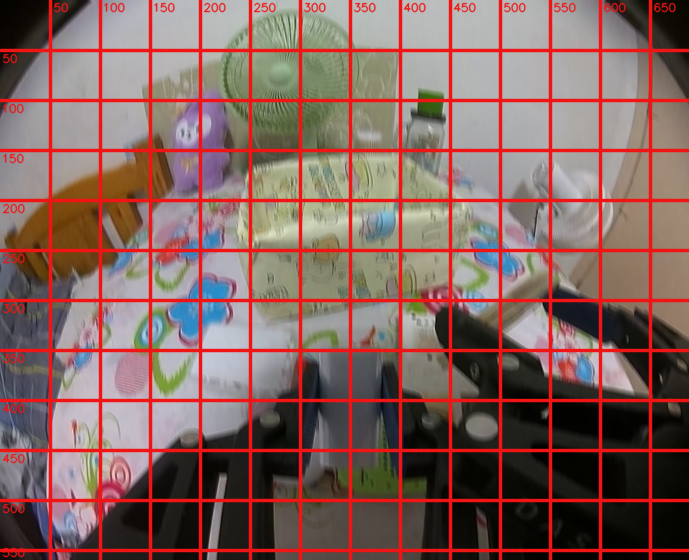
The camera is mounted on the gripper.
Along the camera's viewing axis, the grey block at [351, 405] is 98 mm out.
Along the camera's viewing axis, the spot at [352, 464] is 97 mm out.
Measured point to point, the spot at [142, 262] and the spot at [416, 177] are 405 mm apart.
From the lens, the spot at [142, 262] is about 314 mm away.
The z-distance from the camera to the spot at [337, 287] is 228 mm.
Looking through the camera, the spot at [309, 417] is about 83 mm away.
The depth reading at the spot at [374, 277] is 230 mm.
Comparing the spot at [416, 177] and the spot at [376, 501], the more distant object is the spot at [416, 177].
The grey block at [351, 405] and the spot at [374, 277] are 147 mm apart.
